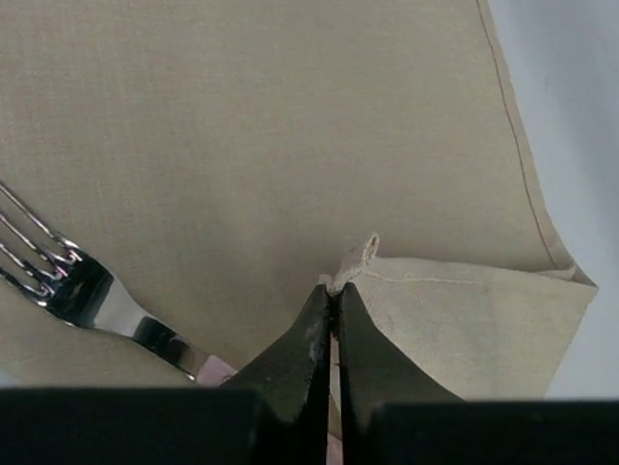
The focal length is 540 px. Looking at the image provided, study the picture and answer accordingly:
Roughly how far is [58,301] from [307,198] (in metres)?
0.11

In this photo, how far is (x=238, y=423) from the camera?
0.03 meters

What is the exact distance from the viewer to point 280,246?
0.787ft

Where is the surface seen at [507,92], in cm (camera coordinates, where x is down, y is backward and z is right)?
(-9.2, -34.8, 13.1)

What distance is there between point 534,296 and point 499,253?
0.111ft

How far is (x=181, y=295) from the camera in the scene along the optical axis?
0.701 feet

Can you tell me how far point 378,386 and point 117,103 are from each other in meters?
0.18

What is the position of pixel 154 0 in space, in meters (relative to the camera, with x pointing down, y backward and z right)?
(-0.103, -0.240, -0.069)

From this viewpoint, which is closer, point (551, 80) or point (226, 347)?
point (226, 347)

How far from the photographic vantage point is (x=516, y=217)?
12.71 inches

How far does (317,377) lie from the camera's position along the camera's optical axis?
0.292 ft

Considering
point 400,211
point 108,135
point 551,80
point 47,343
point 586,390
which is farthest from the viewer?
point 551,80

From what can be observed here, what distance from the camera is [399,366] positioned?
0.09m

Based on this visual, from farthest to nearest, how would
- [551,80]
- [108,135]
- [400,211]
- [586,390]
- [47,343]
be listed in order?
[551,80]
[586,390]
[400,211]
[108,135]
[47,343]

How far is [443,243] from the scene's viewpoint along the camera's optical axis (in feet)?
0.94

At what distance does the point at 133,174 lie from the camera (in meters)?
0.22

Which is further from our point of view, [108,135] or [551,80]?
[551,80]

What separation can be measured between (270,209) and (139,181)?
0.06 m

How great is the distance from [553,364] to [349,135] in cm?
17.9

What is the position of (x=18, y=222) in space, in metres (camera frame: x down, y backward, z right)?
(-0.003, -0.193, -0.102)

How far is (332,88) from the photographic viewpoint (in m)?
0.28

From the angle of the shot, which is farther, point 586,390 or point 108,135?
point 586,390

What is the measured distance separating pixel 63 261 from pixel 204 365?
64mm
